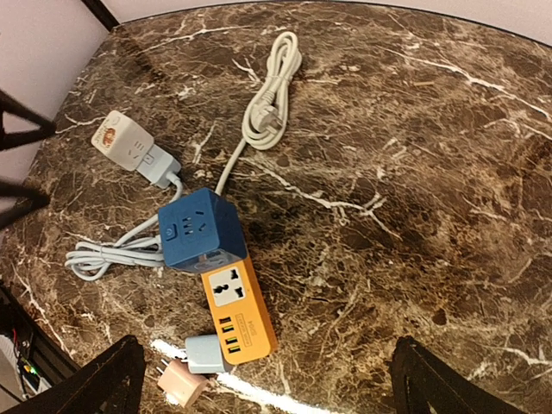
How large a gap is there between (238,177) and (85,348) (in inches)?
13.25

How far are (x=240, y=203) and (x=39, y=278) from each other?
1.337 ft

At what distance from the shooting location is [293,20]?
43.5 centimetres

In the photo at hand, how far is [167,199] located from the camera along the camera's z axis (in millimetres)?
380

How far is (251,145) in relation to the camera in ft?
1.18

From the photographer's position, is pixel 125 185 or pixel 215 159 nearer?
pixel 215 159

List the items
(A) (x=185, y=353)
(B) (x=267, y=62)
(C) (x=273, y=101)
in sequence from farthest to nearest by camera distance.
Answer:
(B) (x=267, y=62), (C) (x=273, y=101), (A) (x=185, y=353)

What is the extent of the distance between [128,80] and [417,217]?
550mm

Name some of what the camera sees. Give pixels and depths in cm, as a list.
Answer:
- light blue plug [205,353]: 27.4 cm
- cube socket [200,231]: 24.7 cm
- pink plug [179,384]: 26.9 cm

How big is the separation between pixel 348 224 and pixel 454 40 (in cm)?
34.4

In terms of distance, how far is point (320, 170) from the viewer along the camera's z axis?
33.5 centimetres

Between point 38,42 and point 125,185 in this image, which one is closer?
point 125,185

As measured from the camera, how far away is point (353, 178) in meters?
0.32

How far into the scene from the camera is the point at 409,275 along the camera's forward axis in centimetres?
27.2

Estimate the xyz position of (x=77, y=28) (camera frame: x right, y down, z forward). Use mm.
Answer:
(-510, -478, 577)

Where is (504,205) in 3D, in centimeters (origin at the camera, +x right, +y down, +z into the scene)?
(26.8, -0.2, 26.1)

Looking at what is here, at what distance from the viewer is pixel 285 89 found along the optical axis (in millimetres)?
365

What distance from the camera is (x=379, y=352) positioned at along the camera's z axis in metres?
0.26
